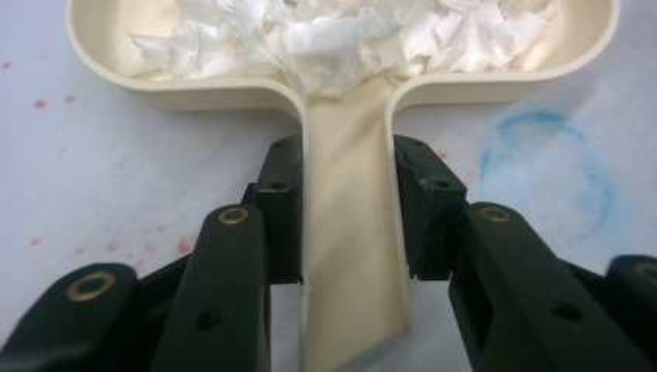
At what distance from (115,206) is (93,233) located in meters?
0.012

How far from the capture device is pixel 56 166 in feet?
0.421

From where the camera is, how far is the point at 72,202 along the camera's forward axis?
12.5cm

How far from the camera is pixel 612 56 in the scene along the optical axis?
0.125m

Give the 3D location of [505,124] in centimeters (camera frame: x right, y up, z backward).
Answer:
(6.5, 2.3, -12.3)

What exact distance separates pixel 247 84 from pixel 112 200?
0.074 metres

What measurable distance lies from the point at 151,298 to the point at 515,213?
7.8 cm

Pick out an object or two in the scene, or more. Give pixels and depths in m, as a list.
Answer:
- paper scraps (349, 34): 0.107 m

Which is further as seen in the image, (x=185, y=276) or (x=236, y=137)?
(x=236, y=137)

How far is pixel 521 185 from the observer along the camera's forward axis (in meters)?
0.119

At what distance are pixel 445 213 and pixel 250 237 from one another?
0.141 ft

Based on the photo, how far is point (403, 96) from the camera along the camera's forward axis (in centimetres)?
9.5

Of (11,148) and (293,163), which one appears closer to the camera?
(293,163)

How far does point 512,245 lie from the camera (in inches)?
2.53

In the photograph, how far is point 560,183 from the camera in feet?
0.388

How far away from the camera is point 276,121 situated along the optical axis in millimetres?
125

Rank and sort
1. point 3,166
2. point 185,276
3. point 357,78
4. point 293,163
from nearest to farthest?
1. point 185,276
2. point 293,163
3. point 357,78
4. point 3,166

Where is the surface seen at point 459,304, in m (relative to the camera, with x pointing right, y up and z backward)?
(0.029, -0.027, -0.075)
